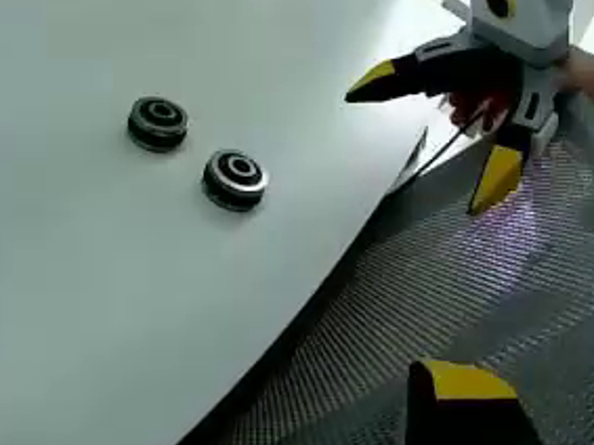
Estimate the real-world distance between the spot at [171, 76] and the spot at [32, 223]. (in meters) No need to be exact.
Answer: around 0.17 m
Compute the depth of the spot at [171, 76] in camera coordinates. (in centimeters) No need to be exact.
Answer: around 31 cm
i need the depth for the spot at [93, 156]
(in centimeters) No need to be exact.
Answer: around 22 cm
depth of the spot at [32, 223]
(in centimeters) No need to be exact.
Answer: around 18 cm
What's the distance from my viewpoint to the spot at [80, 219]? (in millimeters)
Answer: around 196 mm
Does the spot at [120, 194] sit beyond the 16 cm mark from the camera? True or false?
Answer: true
